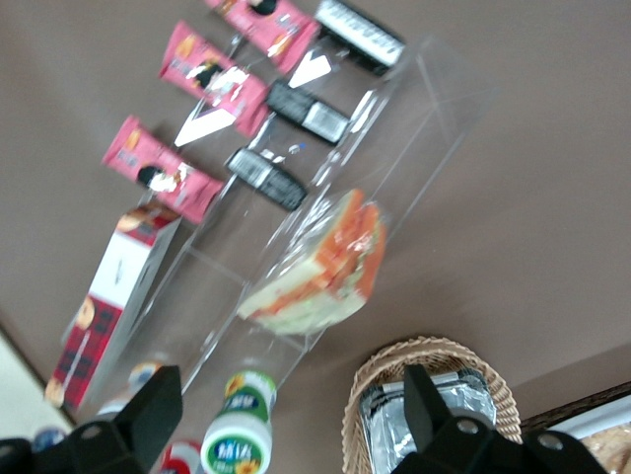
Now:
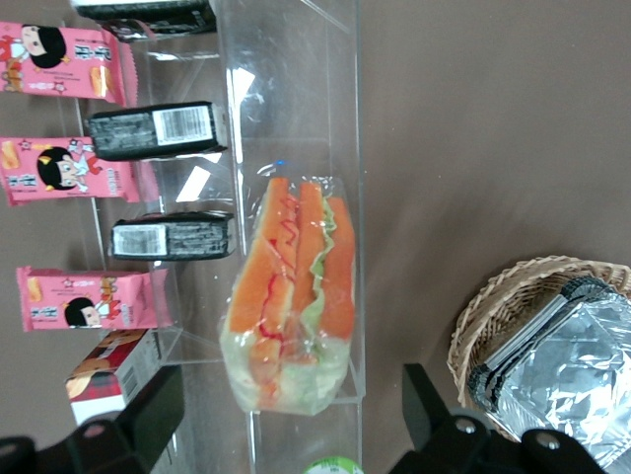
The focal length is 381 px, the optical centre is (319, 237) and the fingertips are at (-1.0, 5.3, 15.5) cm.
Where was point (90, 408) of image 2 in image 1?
[124, 241]
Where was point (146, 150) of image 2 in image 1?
[294, 120]
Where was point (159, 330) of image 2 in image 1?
[186, 221]
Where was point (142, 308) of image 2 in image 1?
[193, 201]
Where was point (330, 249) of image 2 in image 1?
[371, 252]
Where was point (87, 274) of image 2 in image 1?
[173, 154]
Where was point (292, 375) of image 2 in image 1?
[308, 304]
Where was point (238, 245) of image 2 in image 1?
[305, 209]
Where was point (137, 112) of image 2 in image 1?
[307, 96]
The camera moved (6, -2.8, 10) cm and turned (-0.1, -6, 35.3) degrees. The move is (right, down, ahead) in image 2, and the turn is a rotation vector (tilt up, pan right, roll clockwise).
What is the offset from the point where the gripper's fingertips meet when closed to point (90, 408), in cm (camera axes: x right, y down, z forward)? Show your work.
Match in image 1: (124, 241)
Lens distortion: small
Without the rotation = (124, 241) rotated by (0.1, 6, -35.3) degrees = (205, 336)
Disparity in x = 205 − 90 = 115 px
Pixels from centre = 205 − 319 = -114 px
Depth = (focal length × move right − pixels from centre × move ahead) / disparity = (381 × 6 − (-114) × 10) / 115 = (2286 − (-1140)) / 115 = 3426 / 115 = 29.8 cm
Right of the camera ≈ -18.2 cm
Down from the camera ≈ 13.5 cm
From the fingertips = (right, down, depth) − fingertips = (-18.2, 13.5, 29.8) − (-1.0, 5.3, 15.5) = (-17.2, 8.2, 14.3) cm
Between the fingers? no
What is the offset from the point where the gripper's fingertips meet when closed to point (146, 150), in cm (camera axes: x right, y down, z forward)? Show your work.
Match in image 1: (294, 120)
Lens distortion: small
Without the rotation = (294, 120) rotated by (0.1, 6, -35.3) degrees = (269, 144)
Disparity in x = 269 − 146 = 123 px
Pixels from centre = 269 − 319 = -50 px
Depth = (focal length × move right − pixels from centre × move ahead) / disparity = (381 × 6 − (-50) × 10) / 123 = (2286 − (-500)) / 123 = 2786 / 123 = 22.7 cm
Right of the camera = (x − centre x) × depth / focal length = (146 − 319) × 22.7 / 381 = -10.3 cm
Down from the camera = (y − centre y) × depth / focal length = (150 − 237) × 22.7 / 381 = -5.2 cm
From the fingertips = (right, down, depth) − fingertips = (-10.3, -5.2, 22.7) − (-1.0, 5.3, 15.5) = (-9.3, -10.5, 7.2) cm
Between the fingers? no
